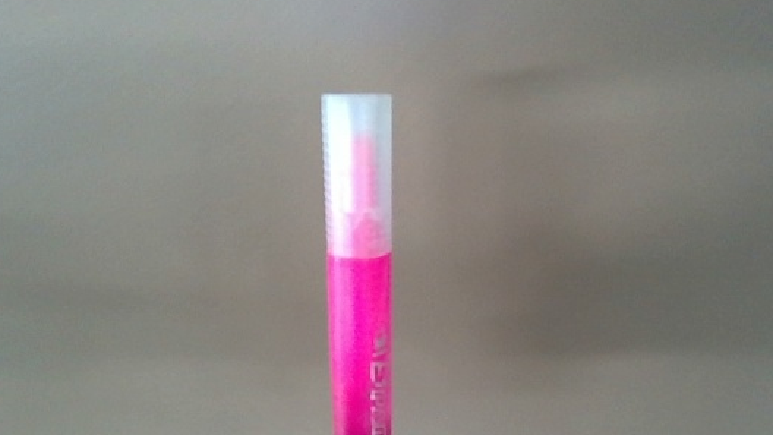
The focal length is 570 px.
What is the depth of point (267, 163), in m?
0.216
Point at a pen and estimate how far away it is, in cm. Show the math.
Location: (359, 356)
Edges: (330, 341), (391, 341)
Size in pixels = 391 − 330 = 61 px
Physical size ≈ 1.5 cm
Depth = focal length × physical size ÷ size in pixels = 570 × 1.5 ÷ 61 = 14.0 cm
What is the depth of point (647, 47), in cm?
17.6
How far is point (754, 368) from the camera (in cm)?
23.2
